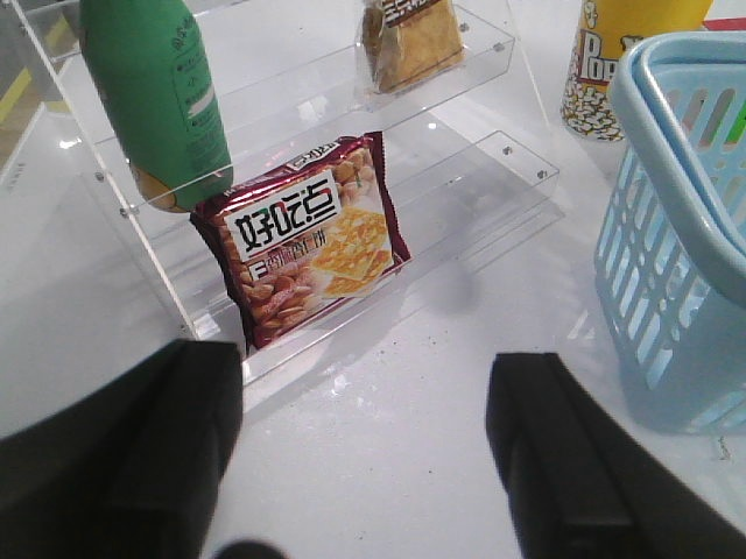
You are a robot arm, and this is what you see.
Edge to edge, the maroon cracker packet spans 14 cm.
